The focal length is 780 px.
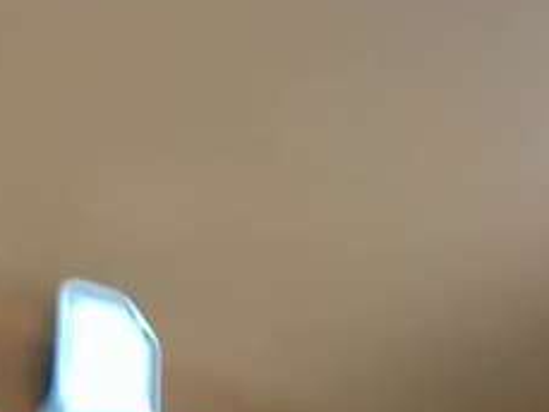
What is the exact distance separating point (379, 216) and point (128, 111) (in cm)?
26.4

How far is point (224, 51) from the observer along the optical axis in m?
0.593

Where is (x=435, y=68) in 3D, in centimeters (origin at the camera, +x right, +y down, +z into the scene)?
(11.7, -10.3, 64.9)

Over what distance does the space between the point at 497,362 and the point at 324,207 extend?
0.358 metres

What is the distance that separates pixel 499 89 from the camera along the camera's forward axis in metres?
0.680

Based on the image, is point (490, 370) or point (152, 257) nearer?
point (152, 257)

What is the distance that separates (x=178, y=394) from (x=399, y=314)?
0.245 metres

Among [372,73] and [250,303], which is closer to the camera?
[372,73]

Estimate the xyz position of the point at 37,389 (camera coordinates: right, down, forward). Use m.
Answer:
(-0.209, 0.162, 0.656)

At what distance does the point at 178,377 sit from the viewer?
31.87 inches

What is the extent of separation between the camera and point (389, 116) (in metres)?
0.673

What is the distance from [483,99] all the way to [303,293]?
0.809 feet

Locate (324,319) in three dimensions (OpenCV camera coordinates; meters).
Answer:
(0.049, 0.119, 0.833)

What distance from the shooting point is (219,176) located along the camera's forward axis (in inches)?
26.44

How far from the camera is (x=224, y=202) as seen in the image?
694mm

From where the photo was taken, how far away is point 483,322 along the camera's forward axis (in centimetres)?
89.3

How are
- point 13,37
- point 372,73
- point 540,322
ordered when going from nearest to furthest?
point 13,37
point 372,73
point 540,322

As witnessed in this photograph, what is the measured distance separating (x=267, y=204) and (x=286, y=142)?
0.068 m

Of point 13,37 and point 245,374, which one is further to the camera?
point 245,374

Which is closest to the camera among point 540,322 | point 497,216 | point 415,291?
point 497,216

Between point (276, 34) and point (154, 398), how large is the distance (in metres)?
0.313

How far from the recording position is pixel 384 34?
2.024 feet

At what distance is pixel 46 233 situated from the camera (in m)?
0.669
